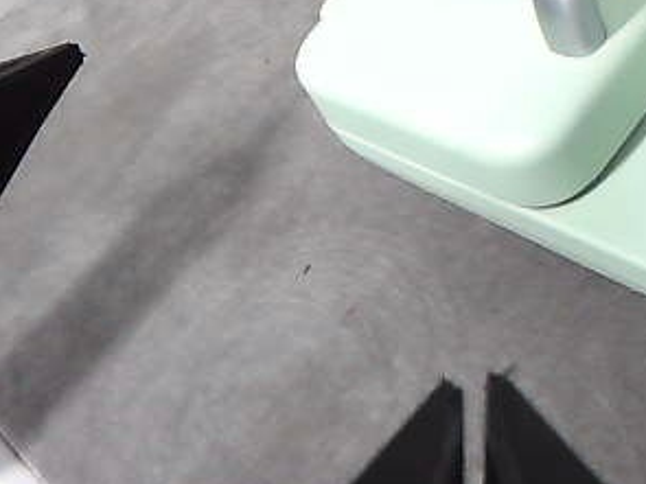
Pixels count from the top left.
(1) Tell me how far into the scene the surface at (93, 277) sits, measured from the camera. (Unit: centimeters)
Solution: 58.7 centimeters.
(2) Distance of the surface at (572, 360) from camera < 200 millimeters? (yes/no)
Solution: No.
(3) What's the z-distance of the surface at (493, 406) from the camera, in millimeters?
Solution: 111 millimeters.
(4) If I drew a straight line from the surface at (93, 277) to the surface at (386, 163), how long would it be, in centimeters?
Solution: 22.1 centimeters.
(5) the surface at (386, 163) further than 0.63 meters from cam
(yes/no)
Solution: No.
